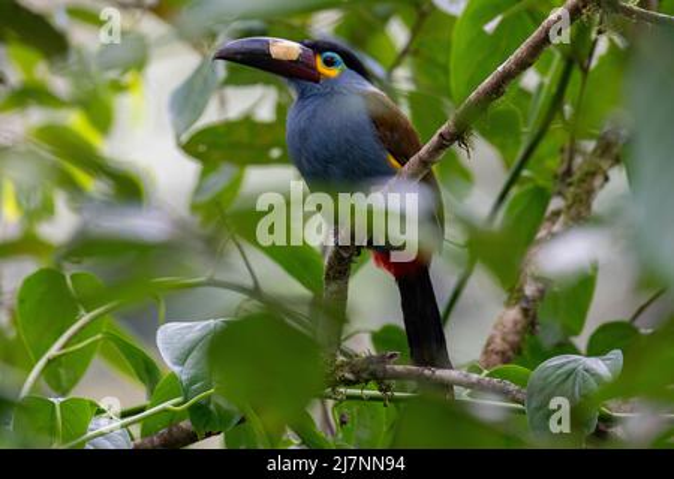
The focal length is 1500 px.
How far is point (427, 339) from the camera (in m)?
1.310
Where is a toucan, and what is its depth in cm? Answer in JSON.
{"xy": [352, 151], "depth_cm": 144.0}
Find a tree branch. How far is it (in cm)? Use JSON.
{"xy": [551, 226], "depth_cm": 140.4}
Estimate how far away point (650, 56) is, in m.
0.670
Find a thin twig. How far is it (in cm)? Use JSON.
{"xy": [511, 181], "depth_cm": 132.3}
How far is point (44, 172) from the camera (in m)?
0.734
